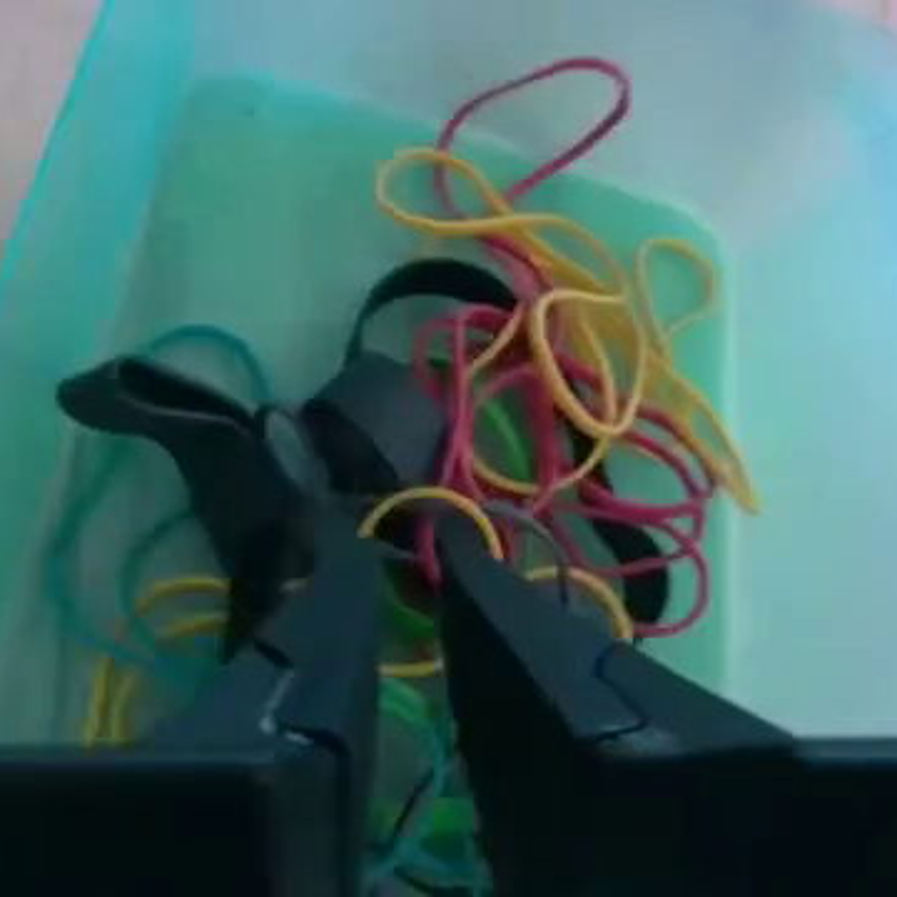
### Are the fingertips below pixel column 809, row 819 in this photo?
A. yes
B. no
B

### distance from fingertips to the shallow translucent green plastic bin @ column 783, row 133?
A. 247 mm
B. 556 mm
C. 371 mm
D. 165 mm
A

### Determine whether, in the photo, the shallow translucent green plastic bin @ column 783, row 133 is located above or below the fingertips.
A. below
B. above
B

